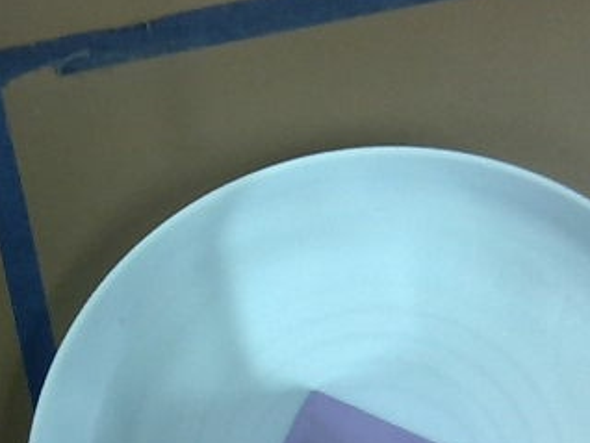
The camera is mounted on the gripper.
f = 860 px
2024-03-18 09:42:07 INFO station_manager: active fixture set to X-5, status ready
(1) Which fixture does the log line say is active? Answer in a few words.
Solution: X-5
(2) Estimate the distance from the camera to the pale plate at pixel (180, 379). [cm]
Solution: 23 cm
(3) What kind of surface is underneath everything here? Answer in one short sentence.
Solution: It is a plain brown surface with strips of blue tape on it.
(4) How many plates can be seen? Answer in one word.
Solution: One
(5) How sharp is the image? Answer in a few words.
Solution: Slightly soft and blurry
